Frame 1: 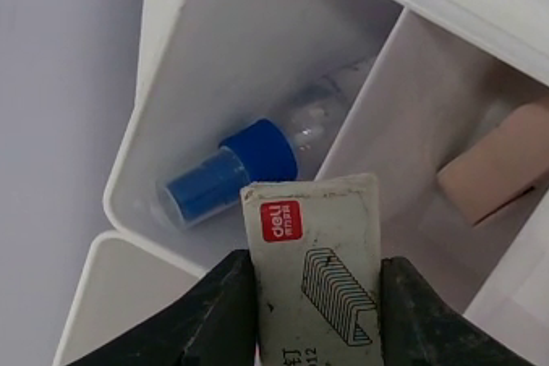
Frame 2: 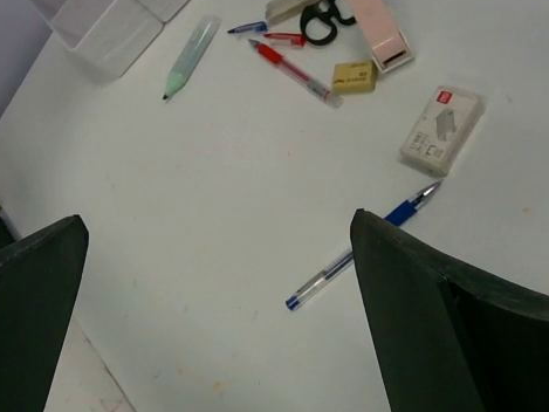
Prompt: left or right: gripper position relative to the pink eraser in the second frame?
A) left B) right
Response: A

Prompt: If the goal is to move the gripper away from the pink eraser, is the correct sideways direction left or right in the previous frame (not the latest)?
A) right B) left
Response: B

